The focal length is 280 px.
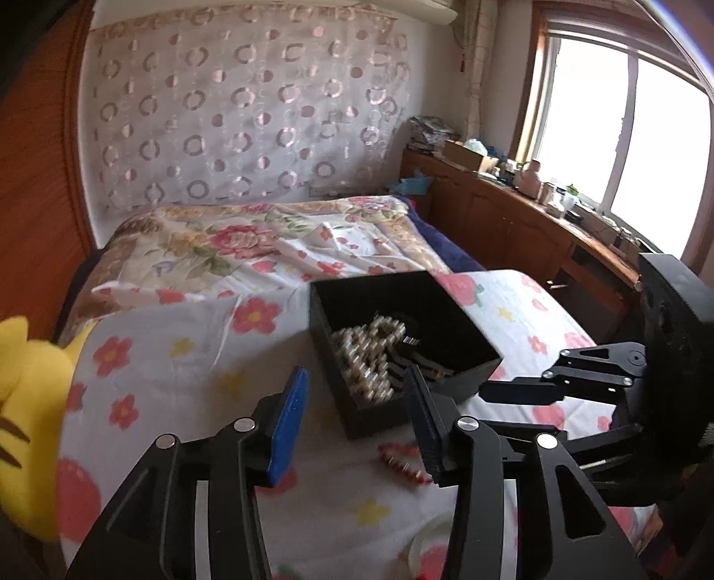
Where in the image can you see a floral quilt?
[267, 236]

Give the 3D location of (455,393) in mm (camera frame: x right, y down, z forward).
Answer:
(78, 71, 198)

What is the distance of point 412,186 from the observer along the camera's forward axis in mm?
1713

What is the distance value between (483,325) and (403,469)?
20.9 centimetres

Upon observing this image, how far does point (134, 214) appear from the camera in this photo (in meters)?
1.387

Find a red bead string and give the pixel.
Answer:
(401, 464)

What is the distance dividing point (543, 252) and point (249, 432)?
147.2 cm

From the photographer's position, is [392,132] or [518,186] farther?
[392,132]

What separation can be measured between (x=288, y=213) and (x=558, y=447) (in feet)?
3.963

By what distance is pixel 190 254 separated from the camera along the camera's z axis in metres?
0.788

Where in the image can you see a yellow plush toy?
(26, 401)

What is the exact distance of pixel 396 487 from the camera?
16.1 centimetres

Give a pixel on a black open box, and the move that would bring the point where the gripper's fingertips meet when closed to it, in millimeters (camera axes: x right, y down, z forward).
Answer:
[464, 321], offset (97, -18, 102)

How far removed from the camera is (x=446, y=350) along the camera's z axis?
25.4 cm

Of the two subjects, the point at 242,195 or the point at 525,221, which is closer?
the point at 525,221

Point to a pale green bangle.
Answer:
(422, 536)

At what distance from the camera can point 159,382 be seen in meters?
0.189

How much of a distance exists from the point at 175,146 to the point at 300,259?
1.413 meters

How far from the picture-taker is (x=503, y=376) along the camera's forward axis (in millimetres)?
253

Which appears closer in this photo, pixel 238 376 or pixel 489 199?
pixel 238 376

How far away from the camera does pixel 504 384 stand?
6.02 inches

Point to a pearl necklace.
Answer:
(367, 357)

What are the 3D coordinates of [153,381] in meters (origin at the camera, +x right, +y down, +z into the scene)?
(-0.181, 0.070, 0.188)
